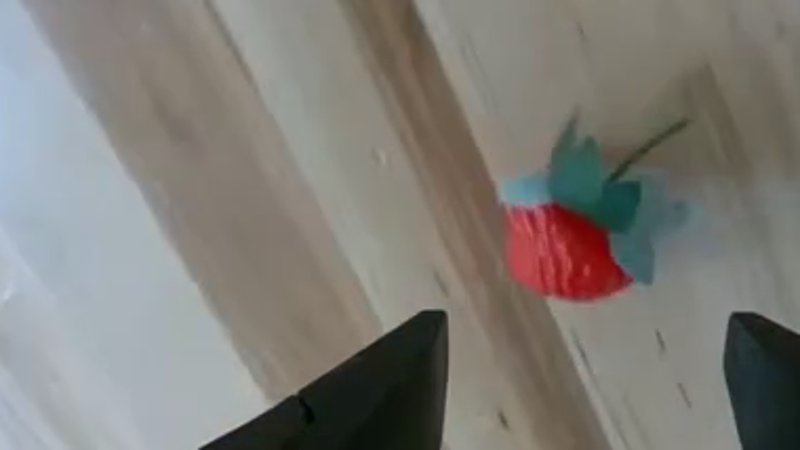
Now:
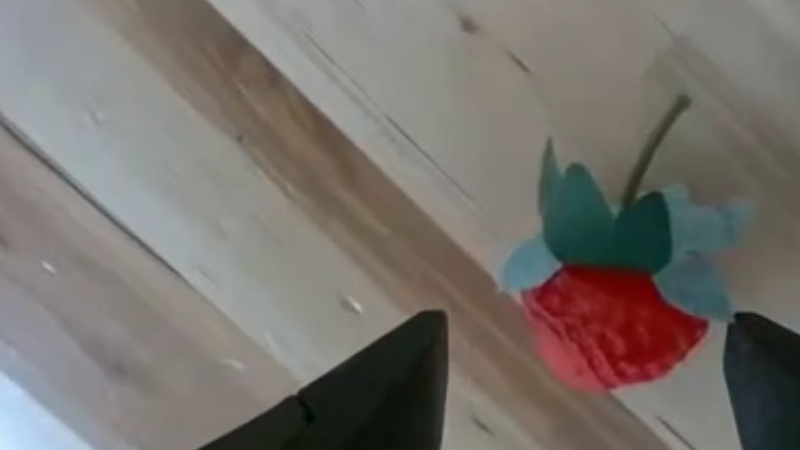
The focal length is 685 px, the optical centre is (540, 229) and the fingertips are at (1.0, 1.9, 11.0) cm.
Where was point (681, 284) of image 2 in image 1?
[627, 249]
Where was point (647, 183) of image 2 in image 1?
[633, 171]
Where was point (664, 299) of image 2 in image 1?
[610, 254]
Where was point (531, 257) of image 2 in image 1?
[531, 187]
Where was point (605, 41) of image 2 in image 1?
[652, 44]
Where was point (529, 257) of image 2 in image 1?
[529, 186]
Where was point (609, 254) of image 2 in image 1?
[587, 209]
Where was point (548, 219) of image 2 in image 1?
[554, 173]
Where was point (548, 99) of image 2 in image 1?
[591, 67]
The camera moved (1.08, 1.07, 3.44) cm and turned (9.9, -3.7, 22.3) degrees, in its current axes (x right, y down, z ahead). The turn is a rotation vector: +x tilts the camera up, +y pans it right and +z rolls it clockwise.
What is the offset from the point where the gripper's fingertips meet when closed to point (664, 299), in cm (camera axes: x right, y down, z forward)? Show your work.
Match in image 1: (610, 254)
Lens distortion: small
Corrected for the turn = (610, 254) rotated by (-9.9, 3.7, -22.3) degrees = (683, 334)
Shift in y = 334 - 299 = 35 px
Pixels from centre = 334 - 229 = 105 px
Depth = (focal length × move down - pixels from centre × move ahead) / shift = (685 × 1.07 - 105 × 3.44) / 35 = (732.95 - 361.2) / 35 = 371.75 / 35 = 10.6 cm
Right of the camera = (x - centre x) × depth / focal length = (664 - 540) × 10.6 / 685 = 1.9 cm
Down from the camera = (y - centre y) × depth / focal length = (299 - 229) × 10.6 / 685 = 1.1 cm
From the fingertips = (right, down, depth) - fingertips = (1.9, 1.1, 10.6) - (1.0, 1.9, 11.0) = (0.9, -0.8, -0.4) cm
Would closing now pinch that exact spot? yes
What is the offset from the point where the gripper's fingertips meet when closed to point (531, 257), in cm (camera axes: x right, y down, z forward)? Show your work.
Match in image 1: (531, 187)
Lens distortion: small
Corrected for the turn = (531, 187) rotated by (-9.9, 3.7, -22.3) degrees = (582, 301)
Shift in x = 582 - 531 = 51 px
Pixels from centre = 582 - 540 = 42 px
Depth = (focal length × move right - pixels from centre × move ahead) / shift = (685 × 1.08 - 42 × 3.44) / 51 = (739.8 - 144.48) / 51 = 595.32 / 51 = 11.7 cm
Right of the camera = (x - centre x) × depth / focal length = (531 - 540) × 11.7 / 685 = -0.2 cm
Down from the camera = (y - centre y) × depth / focal length = (257 - 229) × 11.7 / 685 = 0.5 cm
From the fingertips = (right, down, depth) - fingertips = (-0.2, 0.5, 11.7) - (1.0, 1.9, 11.0) = (-1.2, -1.4, 0.7) cm
Would closing now pinch that exact spot? maybe
